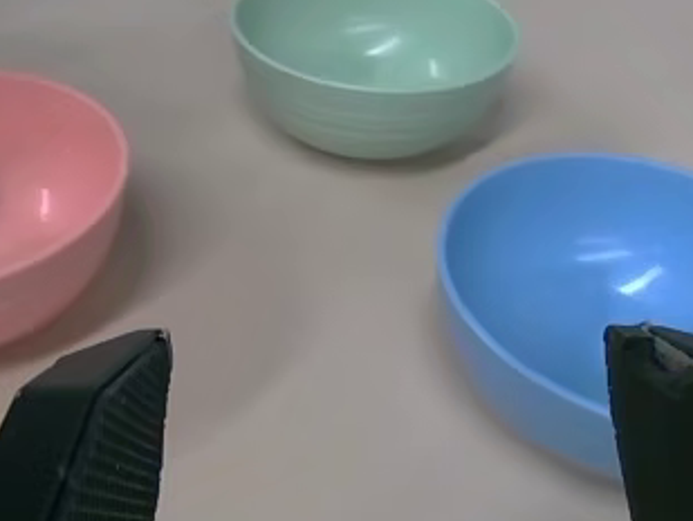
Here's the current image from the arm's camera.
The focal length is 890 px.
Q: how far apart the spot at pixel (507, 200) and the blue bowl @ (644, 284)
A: Approximately 0.061 m
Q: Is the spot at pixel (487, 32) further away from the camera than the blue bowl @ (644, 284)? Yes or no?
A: Yes
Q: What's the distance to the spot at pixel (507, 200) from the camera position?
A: Approximately 0.309 m
